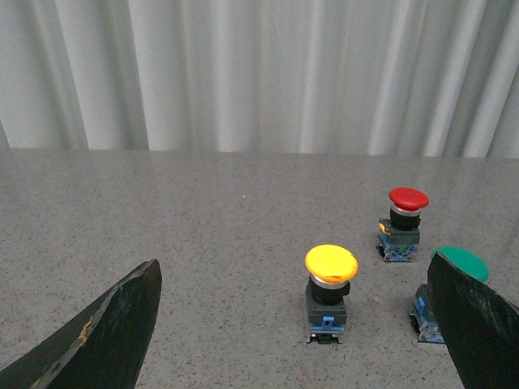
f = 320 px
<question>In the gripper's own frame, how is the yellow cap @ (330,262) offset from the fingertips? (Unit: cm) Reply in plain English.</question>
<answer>The TCP reaches the yellow cap @ (330,262) after a tool-frame translation of 4.4 cm right, 9.0 cm down and 10.6 cm forward.</answer>
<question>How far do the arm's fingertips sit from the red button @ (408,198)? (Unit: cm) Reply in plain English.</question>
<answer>Approximately 26.3 cm.</answer>
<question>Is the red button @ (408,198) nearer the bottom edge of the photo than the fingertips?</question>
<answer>No.</answer>
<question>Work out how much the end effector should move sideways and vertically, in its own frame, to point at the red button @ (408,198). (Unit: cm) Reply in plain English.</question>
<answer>The sideways and vertical offset from the gripper's axis to the red button @ (408,198) is 14.1 cm right and 9.2 cm down.</answer>
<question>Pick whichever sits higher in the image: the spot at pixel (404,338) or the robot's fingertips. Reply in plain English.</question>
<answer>In the image, the robot's fingertips appear higher than the spot at pixel (404,338).</answer>
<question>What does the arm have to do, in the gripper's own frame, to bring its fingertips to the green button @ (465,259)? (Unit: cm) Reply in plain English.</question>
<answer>In gripper coordinates, the offset from the fingertips to the green button @ (465,259) is 14.6 cm right, 9.0 cm down and 10.8 cm forward.</answer>
